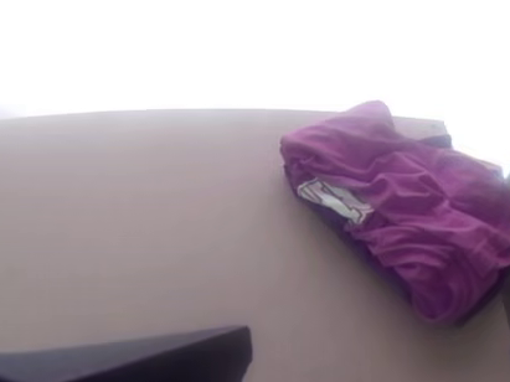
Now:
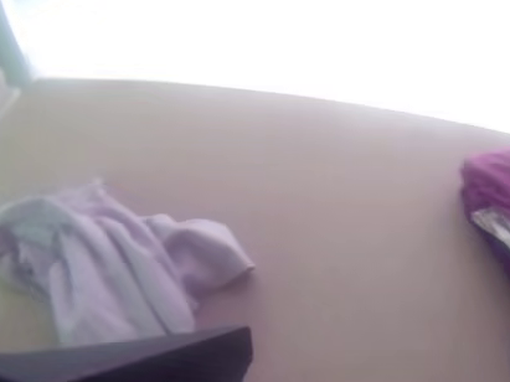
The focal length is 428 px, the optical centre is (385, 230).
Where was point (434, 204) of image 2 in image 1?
[261, 188]
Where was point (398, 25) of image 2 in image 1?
[217, 27]
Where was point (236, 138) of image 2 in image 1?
[68, 161]
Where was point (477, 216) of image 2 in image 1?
[301, 189]
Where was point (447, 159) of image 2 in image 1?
[266, 141]
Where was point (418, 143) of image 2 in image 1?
[240, 134]
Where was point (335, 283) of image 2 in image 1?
[173, 281]
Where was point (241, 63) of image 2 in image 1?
[74, 92]
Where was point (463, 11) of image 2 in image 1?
[277, 3]
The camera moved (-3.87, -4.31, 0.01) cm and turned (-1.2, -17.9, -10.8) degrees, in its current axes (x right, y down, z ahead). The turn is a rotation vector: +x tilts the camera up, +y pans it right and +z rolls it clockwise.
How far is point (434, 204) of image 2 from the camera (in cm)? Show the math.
Match in image 1: (261, 188)
Lens distortion: too large to triangulate
Depth by eye ~ 52.7 cm
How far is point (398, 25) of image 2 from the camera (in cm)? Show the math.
Match in image 1: (217, 27)
Lens distortion: too large to triangulate
Depth by eye ~ 72.7 cm
